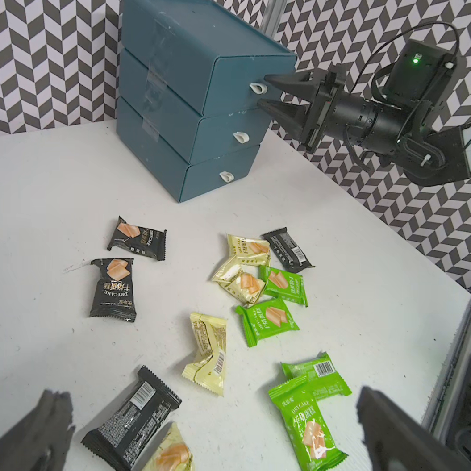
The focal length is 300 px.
shift to point the gripper at the drawer at 202,50 = 0.4 inches right, then 4.0 inches up
TCP to the drawer at 202,50 along tool axis = 14.7 inches
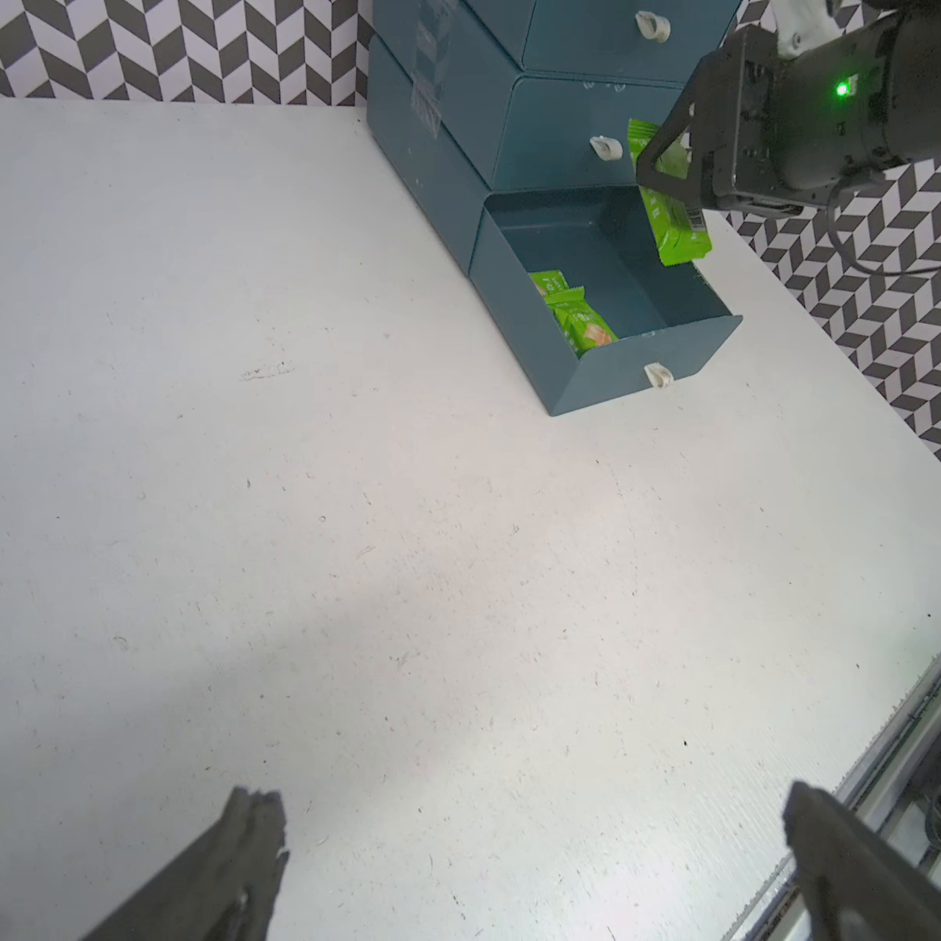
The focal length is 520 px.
shift to point the gripper at the green cookie packet at 680,230 = 4.7 inches right, then 3.2 inches up
TCP to the green cookie packet at 680,230 along tool axis = 13.2 inches
